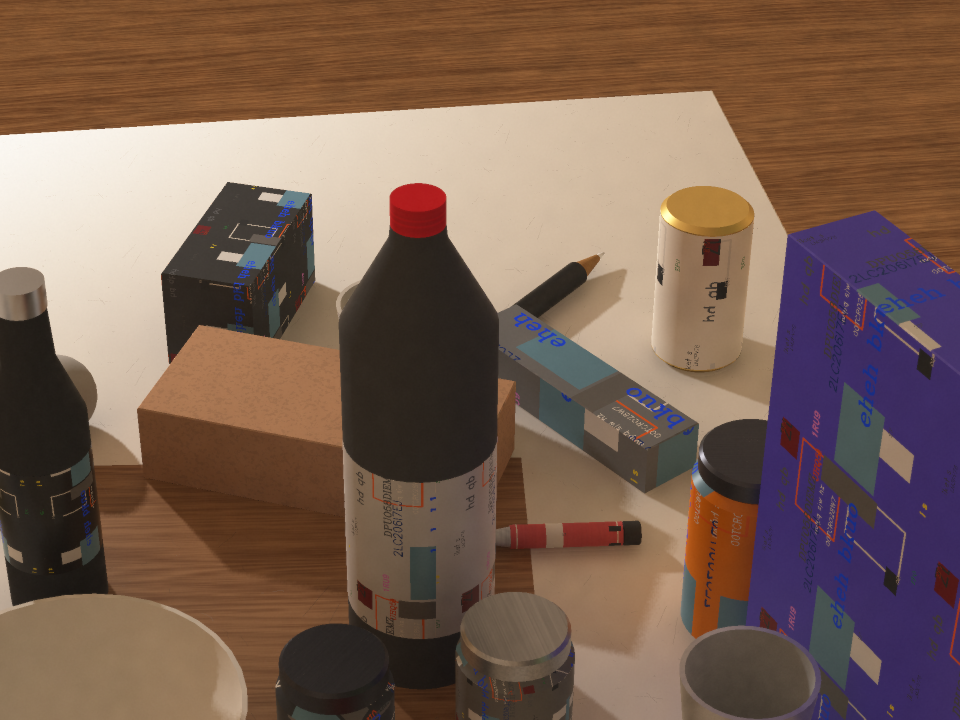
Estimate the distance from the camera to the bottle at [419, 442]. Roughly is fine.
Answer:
1.1m.
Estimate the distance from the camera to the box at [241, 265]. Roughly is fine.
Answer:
1.5m.
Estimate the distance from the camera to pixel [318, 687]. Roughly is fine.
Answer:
1.1m.
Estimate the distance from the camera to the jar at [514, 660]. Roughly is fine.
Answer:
1.1m.
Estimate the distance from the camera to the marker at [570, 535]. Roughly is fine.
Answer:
1.3m.
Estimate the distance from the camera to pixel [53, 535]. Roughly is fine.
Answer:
1.3m.
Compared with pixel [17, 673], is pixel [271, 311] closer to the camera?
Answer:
Nope.
